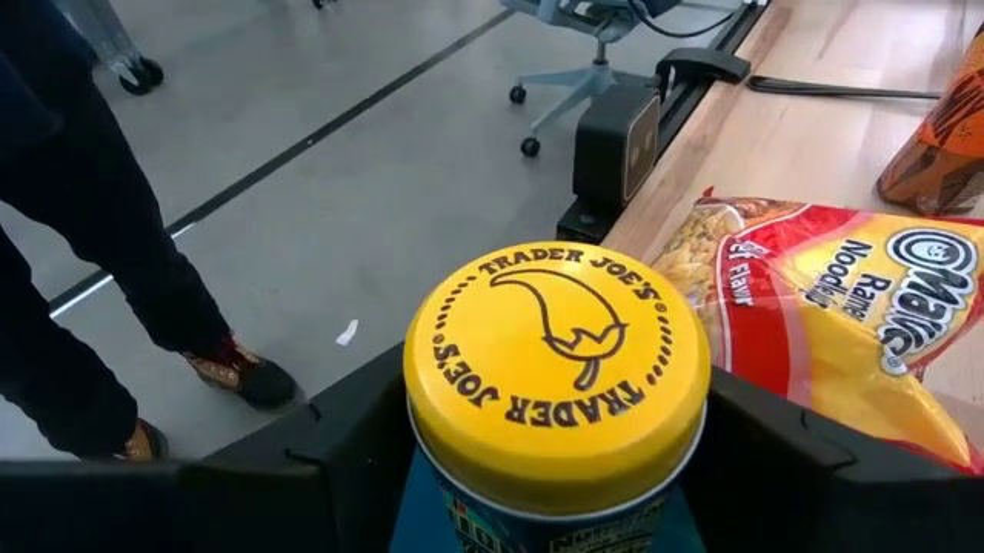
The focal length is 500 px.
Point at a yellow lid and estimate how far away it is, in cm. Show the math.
Pixel: (558, 355)
Opposite edges: (406, 378), (709, 378)
Apparent span = 709 − 406 = 303 px
Physical span ≈ 4.4 cm
Distance = focal length × physical span ÷ apparent span = 500 × 4.4 ÷ 303 = 7.3 cm
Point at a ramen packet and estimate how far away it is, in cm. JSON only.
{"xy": [841, 338], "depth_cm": 13.1}
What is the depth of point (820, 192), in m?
0.27
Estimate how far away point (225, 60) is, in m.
2.46
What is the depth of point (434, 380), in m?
0.07
